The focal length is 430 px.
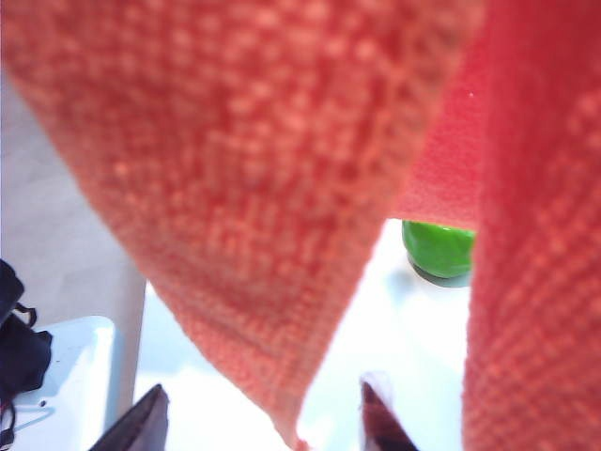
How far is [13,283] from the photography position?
1.100 feet

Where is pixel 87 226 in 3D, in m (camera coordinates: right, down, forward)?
(-0.861, 0.012, 1.694)

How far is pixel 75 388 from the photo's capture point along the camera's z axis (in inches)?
14.88

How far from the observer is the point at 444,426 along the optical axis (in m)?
0.305

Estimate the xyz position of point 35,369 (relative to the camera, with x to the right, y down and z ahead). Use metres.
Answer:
(-0.237, 0.128, 0.375)

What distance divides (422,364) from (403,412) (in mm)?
40

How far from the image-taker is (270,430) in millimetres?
323

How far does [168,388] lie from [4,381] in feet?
0.425

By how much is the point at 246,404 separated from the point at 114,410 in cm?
13.1

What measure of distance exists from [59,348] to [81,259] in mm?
1313

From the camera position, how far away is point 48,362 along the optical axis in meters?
0.395

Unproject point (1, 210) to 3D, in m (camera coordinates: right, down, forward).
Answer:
(-1.321, -0.057, 1.858)

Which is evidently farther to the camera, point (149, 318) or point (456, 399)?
point (149, 318)

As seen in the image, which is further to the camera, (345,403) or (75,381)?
(75,381)

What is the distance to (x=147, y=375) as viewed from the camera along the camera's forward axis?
37.0 cm

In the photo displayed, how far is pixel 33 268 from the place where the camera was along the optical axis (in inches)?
62.65

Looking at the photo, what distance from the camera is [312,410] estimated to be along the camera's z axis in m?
0.327

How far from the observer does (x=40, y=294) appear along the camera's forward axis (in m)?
1.498

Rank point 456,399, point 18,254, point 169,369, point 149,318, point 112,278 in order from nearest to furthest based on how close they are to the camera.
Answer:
point 456,399 < point 169,369 < point 149,318 < point 112,278 < point 18,254

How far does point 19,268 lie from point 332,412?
168.3 cm

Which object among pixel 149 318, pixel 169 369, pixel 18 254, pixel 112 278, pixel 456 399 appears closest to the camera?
pixel 456 399

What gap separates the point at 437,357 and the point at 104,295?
1365 mm

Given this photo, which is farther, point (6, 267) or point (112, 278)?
point (112, 278)
